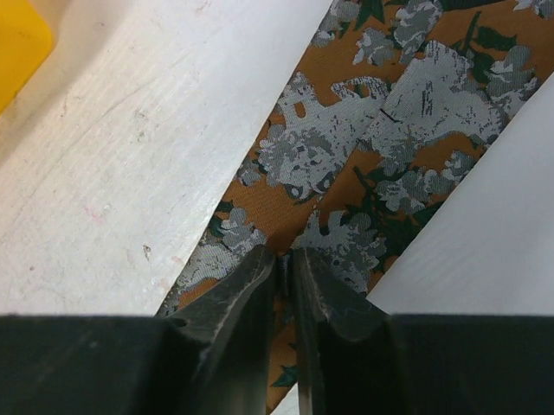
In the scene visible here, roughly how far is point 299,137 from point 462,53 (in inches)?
2.50

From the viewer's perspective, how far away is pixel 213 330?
6.8cm

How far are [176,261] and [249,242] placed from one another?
3.7 centimetres

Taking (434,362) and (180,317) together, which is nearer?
(434,362)

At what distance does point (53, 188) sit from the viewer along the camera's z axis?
0.579 ft

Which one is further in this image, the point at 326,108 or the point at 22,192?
the point at 22,192

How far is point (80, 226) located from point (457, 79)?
0.169 meters

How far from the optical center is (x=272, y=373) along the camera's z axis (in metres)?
0.152

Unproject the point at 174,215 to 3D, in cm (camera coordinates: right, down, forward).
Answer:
(-4.4, 0.4, 16.5)

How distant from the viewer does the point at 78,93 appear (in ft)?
0.550

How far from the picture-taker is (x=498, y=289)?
0.138 meters

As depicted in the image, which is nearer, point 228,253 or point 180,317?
point 180,317

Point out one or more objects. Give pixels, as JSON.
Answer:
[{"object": "tie", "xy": [412, 112]}]

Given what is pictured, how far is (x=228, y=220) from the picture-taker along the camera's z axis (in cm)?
15.5

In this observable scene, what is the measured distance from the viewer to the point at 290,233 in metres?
0.149

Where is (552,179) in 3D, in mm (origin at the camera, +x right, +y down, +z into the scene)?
(98, -10, 129)

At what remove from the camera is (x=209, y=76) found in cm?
15.3

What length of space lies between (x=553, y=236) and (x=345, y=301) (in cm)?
9.6
